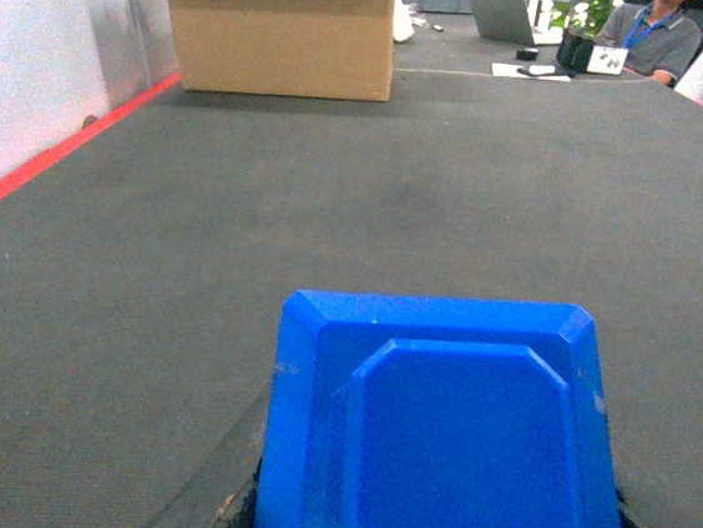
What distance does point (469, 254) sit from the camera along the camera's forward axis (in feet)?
1.873

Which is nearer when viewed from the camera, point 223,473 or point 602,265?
point 223,473

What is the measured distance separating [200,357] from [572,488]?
39.1cm

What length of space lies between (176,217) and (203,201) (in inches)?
2.07

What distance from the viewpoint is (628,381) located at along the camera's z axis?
40.1cm

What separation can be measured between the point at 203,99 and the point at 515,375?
45.31 inches

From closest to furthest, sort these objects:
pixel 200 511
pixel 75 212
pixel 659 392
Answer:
pixel 200 511 < pixel 659 392 < pixel 75 212

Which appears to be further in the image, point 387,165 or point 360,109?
point 360,109

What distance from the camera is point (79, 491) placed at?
0.319m

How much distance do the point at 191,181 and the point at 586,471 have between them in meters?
0.725

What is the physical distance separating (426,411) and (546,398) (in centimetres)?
1.6

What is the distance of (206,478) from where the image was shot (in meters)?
0.069

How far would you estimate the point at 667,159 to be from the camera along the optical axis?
87.5 centimetres

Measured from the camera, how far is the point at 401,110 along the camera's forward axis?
1.074 metres

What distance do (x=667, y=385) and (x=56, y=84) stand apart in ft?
3.159

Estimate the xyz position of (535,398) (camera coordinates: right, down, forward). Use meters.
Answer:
(0.025, 0.018, 0.066)

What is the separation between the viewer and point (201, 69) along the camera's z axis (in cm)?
111.5

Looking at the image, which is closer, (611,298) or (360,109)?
(611,298)

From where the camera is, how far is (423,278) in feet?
1.723

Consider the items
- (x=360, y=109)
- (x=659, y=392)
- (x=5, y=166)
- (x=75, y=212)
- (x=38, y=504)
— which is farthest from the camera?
(x=360, y=109)

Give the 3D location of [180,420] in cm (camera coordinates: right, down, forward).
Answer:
(-12.4, 11.3, 36.6)

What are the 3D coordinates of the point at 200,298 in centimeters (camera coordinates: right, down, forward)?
(-14.5, 3.4, 48.9)

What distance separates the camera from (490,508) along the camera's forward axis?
6.4cm
